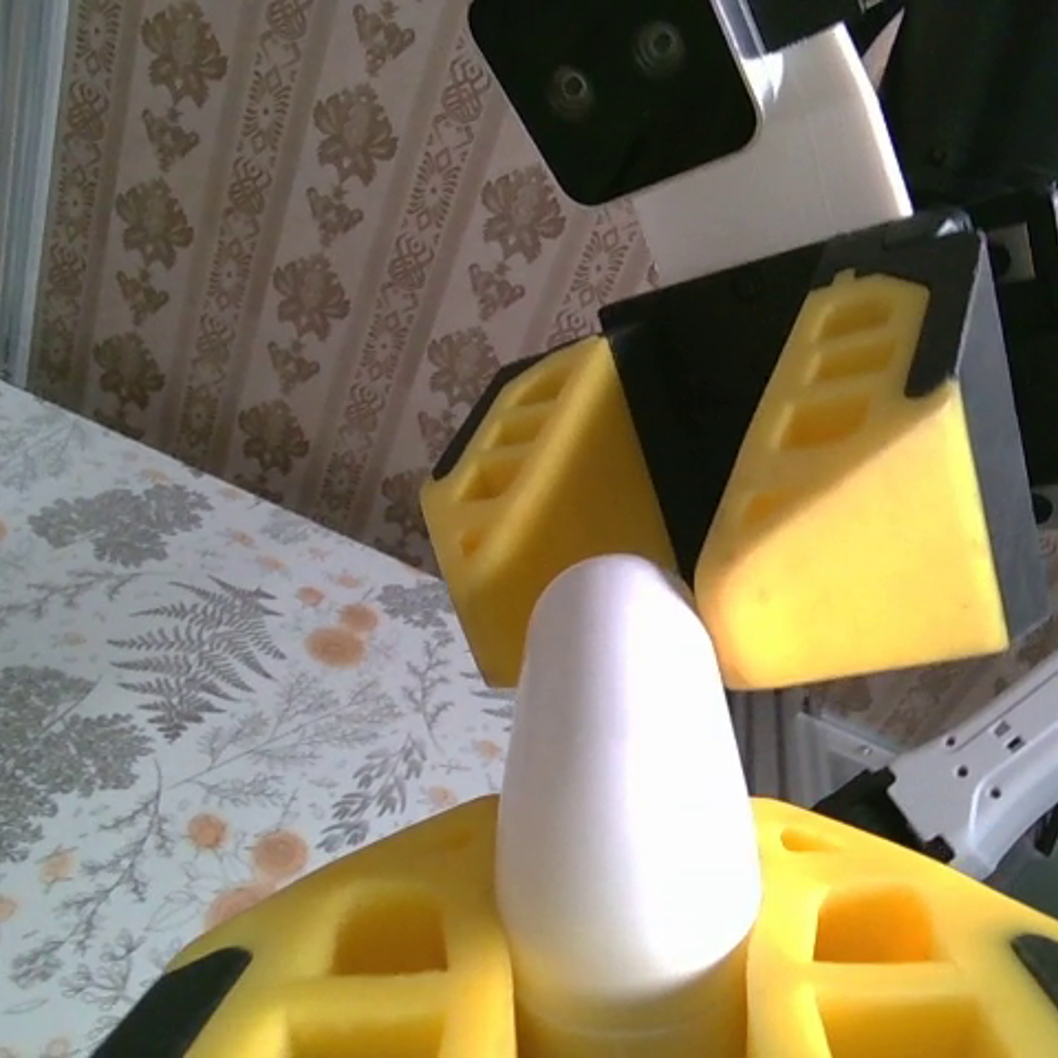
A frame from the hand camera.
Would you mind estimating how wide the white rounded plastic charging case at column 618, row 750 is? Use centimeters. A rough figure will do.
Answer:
2 centimeters
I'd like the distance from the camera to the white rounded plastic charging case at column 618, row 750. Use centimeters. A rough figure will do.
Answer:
7 centimeters
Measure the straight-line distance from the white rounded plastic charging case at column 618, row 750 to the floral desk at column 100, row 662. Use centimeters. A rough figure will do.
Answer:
54 centimeters
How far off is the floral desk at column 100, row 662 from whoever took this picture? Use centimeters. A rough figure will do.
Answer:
51 centimeters
